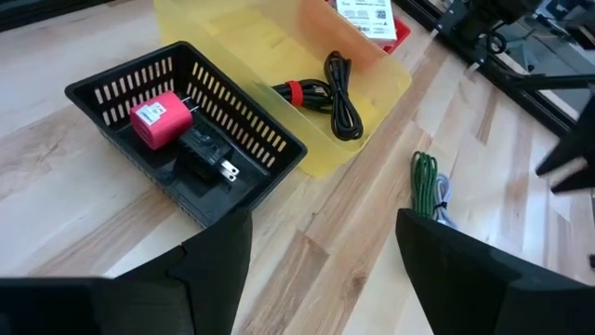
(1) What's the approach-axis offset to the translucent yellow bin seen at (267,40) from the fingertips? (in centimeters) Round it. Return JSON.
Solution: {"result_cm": 34}
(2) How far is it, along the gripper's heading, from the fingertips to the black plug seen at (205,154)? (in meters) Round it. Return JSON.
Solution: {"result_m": 0.15}
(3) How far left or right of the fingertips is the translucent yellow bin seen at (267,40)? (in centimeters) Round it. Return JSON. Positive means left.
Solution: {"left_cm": 5}
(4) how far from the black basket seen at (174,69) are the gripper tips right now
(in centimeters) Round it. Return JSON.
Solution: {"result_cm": 24}
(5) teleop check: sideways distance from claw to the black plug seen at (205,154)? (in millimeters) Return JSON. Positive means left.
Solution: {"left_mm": 90}
